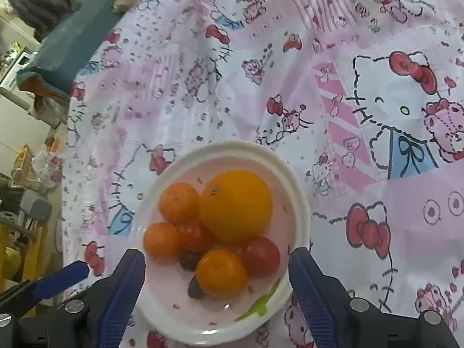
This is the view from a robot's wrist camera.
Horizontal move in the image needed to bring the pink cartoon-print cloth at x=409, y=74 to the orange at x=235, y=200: left.
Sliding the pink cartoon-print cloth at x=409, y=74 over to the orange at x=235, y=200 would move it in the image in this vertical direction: down.
